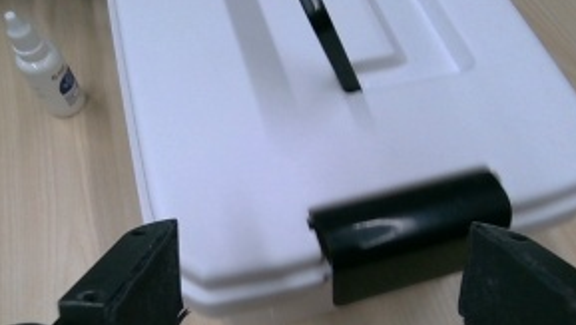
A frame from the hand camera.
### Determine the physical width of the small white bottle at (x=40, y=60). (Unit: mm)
~25 mm

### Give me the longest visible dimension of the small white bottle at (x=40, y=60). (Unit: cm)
~8.1 cm

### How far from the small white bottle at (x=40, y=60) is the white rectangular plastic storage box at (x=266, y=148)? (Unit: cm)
~21.7 cm

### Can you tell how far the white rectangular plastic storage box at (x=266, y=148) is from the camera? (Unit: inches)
~6.3 in

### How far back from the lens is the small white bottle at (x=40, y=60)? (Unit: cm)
~28.9 cm

